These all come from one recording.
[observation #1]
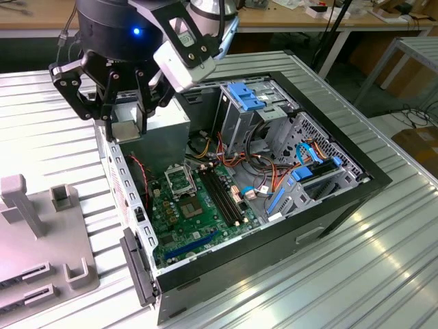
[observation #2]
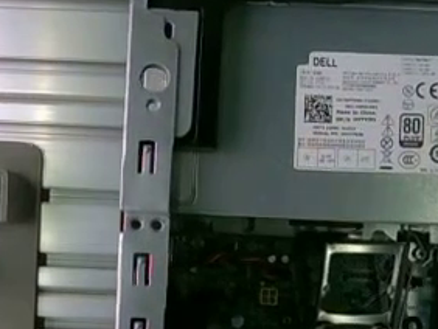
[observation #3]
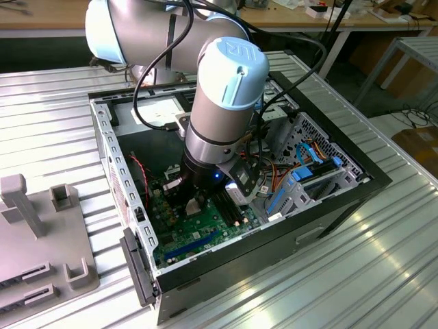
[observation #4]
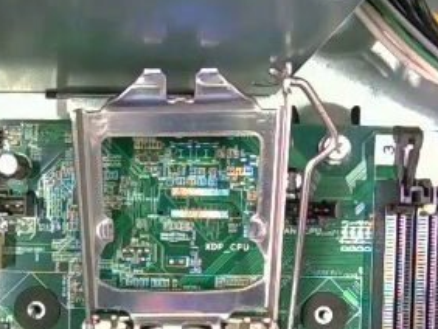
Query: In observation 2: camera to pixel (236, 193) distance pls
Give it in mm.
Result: 226
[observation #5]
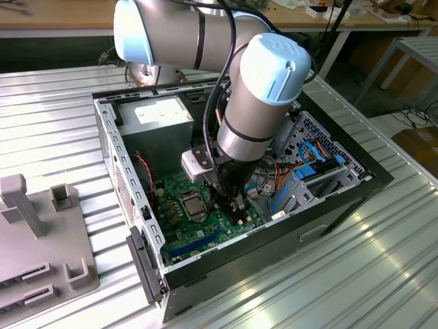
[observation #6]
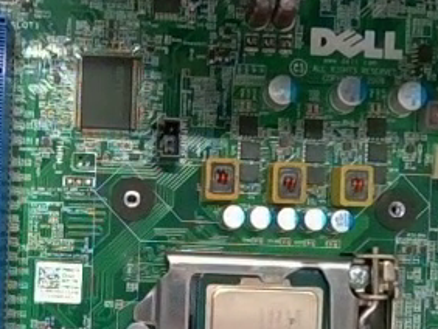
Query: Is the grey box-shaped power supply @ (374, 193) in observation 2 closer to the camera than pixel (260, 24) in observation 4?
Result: No
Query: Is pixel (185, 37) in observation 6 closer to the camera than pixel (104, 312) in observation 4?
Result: No
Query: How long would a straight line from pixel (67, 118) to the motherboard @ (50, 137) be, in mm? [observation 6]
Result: 7
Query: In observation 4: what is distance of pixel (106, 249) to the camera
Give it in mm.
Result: 158
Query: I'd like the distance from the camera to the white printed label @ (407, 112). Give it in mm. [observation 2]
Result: 235
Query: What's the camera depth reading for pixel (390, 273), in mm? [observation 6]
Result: 176
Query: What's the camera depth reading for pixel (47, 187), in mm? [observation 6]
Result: 170
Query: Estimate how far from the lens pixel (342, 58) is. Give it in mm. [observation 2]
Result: 235
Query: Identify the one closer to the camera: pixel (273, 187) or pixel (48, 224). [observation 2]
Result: pixel (273, 187)
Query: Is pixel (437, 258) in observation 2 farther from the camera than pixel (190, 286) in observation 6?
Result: Yes
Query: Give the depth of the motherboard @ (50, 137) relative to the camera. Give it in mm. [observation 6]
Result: 172
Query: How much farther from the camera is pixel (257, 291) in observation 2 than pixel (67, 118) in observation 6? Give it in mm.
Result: 192
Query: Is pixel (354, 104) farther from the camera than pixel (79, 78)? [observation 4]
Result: Yes
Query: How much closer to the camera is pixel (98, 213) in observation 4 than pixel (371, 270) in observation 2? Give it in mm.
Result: 221
